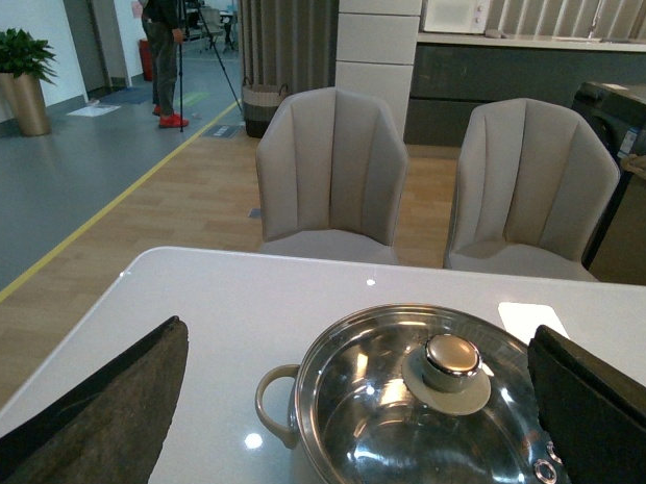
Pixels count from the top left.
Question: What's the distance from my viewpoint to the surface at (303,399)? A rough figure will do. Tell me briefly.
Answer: It's roughly 348 millimetres from the lens.

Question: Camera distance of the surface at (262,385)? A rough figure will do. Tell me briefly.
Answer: 379 millimetres.

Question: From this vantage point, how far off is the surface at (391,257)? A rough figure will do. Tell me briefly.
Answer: Approximately 1343 millimetres.

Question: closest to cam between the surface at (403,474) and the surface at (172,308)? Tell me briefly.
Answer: The nearer one is the surface at (403,474).

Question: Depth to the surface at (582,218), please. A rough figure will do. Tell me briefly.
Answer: Around 1293 millimetres.

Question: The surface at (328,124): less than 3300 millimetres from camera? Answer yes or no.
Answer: yes

